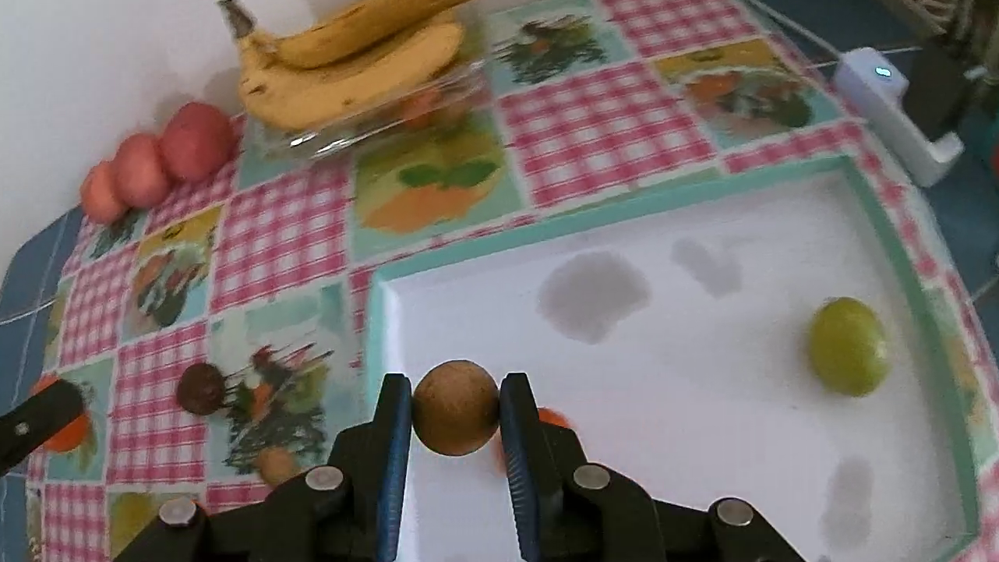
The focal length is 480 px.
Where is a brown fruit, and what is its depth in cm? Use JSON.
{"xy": [457, 408], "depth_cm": 11.0}
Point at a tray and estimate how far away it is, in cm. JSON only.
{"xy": [764, 302], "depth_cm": 21.3}
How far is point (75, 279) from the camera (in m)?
0.43
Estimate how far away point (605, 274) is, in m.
0.25
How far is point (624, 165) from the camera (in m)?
0.28
